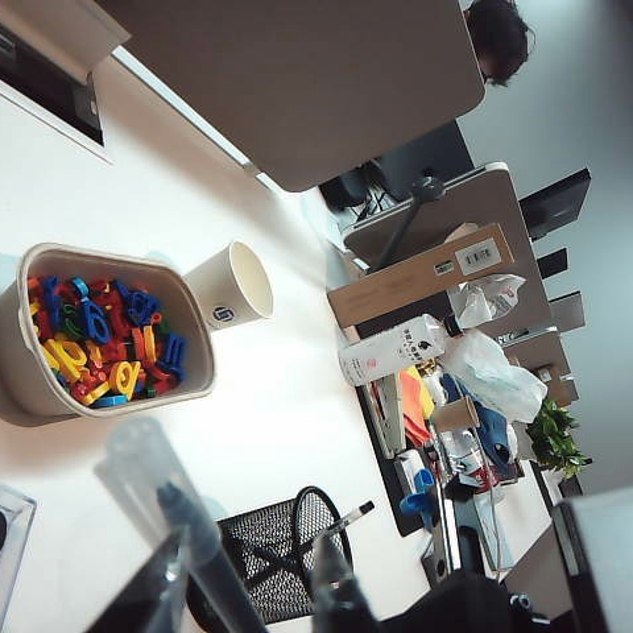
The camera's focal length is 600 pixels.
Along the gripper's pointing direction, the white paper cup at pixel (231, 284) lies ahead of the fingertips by 38.6 centimeters.
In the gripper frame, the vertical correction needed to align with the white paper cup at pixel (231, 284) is 13.8 centimeters down.
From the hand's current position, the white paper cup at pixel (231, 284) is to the left.
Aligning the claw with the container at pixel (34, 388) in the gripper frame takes 14.7 centimeters left and 12.0 centimeters down.
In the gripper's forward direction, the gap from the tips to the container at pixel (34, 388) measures 21.2 centimeters.
